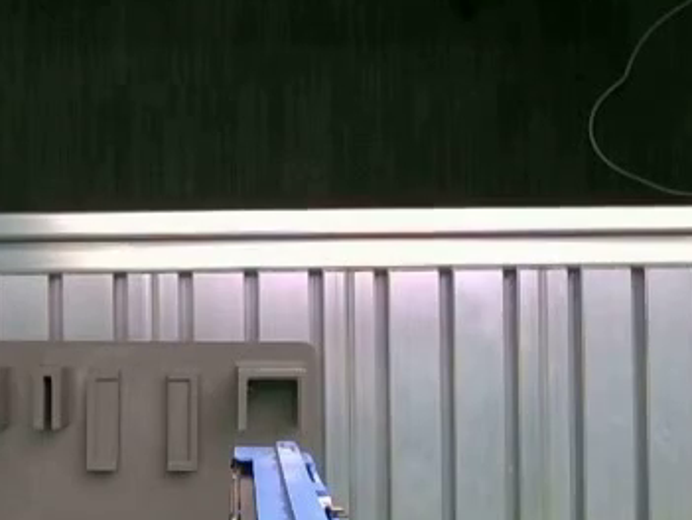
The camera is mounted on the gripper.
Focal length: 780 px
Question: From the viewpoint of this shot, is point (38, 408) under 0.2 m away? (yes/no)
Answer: no

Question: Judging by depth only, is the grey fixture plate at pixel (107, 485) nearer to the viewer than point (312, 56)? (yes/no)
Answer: yes

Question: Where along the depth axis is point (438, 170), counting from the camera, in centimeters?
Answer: 134.6

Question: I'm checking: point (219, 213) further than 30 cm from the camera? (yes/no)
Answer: yes

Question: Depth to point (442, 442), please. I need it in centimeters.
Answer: 48.5

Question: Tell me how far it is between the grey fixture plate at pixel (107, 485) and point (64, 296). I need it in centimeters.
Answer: 11.7

